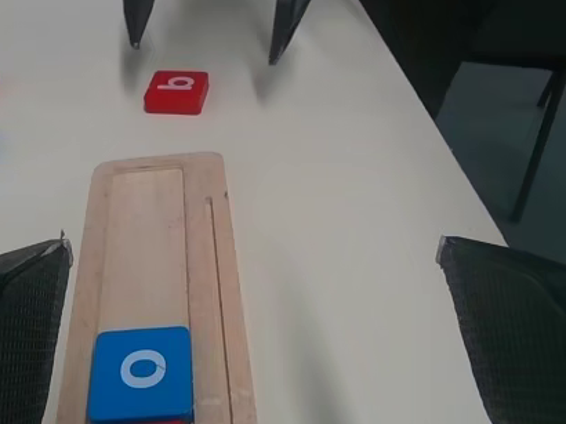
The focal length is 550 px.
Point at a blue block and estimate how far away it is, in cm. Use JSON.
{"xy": [140, 372], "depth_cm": 15.7}
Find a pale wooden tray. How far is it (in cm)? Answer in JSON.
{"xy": [159, 260], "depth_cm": 20.0}
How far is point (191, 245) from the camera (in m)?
0.205
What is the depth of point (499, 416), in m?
0.083
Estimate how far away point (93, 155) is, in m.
0.255
